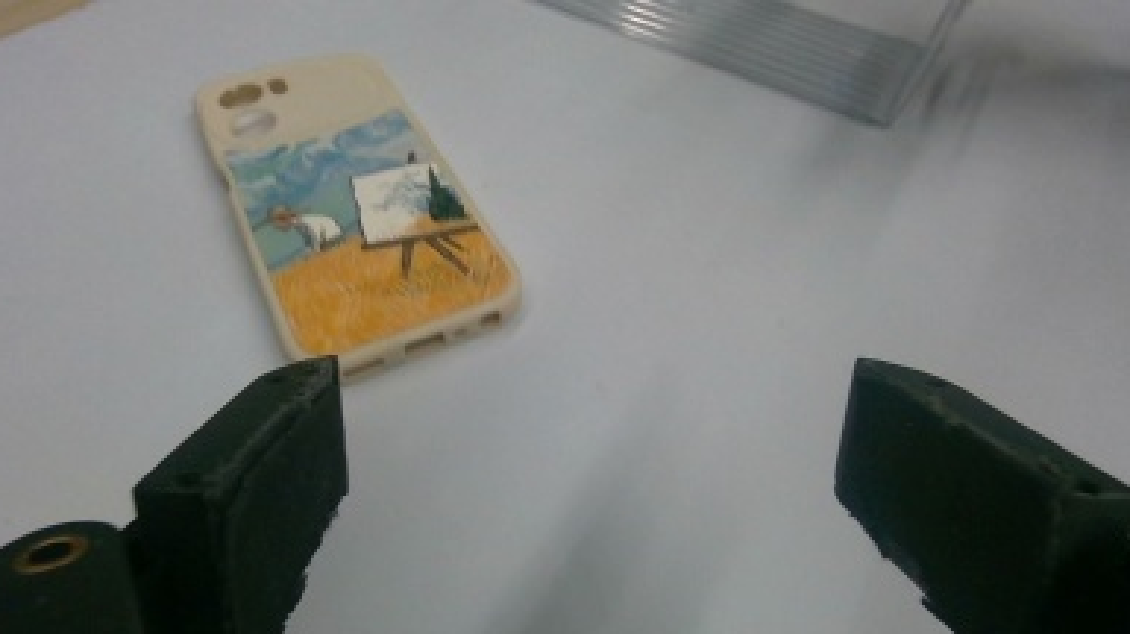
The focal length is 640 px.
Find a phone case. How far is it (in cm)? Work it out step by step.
Pixel: (388, 277)
Edge pixels: (247, 244), (447, 167)
Size in pixels = √((447 - 247)² + (244 - 167)²) = 214 px
Actual size ≈ 7.9 cm
Distance from the camera = focal length × actual size / size in pixels = 640 × 7.9 / 214 = 23.6 cm
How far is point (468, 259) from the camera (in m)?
0.22
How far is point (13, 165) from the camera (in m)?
0.25
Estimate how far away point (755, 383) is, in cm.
21.5
